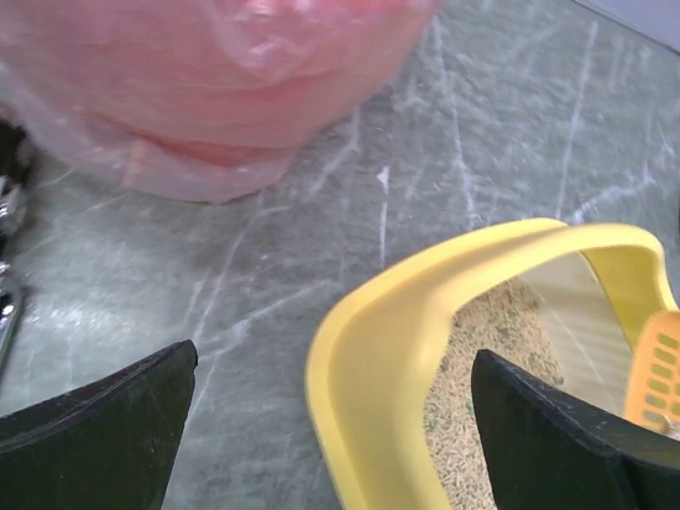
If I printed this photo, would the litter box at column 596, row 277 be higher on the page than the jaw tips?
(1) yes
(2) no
1

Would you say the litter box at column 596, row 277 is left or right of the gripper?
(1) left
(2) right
2

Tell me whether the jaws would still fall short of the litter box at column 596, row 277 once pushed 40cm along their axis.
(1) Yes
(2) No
2

